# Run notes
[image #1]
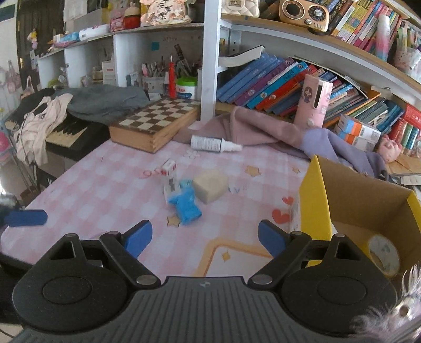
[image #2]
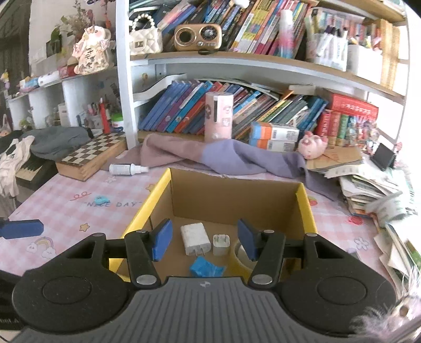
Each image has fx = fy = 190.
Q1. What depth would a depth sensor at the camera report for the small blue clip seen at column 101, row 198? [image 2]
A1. Approx. 17.8 in

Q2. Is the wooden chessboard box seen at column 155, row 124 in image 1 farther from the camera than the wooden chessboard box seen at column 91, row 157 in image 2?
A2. No

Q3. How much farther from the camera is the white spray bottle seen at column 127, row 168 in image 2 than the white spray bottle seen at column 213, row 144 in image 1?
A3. 3.3 in

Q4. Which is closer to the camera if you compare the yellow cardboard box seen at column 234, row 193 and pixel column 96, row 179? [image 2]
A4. The yellow cardboard box seen at column 234, row 193

